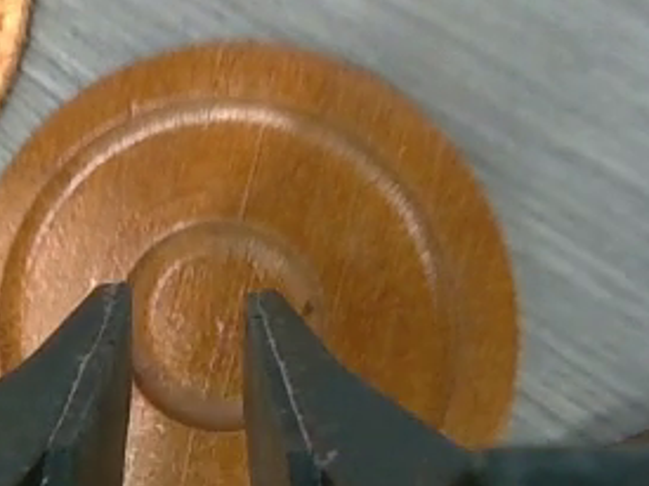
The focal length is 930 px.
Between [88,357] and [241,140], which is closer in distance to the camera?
[88,357]

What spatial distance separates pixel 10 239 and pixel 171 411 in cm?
4.8

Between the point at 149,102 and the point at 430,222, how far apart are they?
0.059 m

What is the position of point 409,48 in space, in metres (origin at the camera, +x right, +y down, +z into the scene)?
(0.017, -0.039, 0.187)

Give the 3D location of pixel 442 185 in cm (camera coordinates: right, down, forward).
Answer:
(2.1, -1.1, 17.6)

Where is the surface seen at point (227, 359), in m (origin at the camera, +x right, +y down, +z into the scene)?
(-0.019, 0.023, 0.181)

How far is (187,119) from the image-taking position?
18.1 centimetres

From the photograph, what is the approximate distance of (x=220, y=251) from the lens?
0.182 meters

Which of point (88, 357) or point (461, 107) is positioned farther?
point (461, 107)

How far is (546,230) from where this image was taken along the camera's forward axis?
184 millimetres

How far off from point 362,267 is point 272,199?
22mm

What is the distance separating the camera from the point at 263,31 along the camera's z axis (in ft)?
0.623

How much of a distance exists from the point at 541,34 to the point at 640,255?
0.046 meters

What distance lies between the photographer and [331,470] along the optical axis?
77 mm

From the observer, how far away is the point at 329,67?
178mm

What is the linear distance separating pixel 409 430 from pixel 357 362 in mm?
88

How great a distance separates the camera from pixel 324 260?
0.589 ft

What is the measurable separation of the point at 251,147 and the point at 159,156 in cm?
1.9

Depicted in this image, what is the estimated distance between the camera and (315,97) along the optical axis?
179 millimetres

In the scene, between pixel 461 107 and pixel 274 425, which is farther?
pixel 461 107

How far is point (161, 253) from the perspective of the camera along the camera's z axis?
182 millimetres
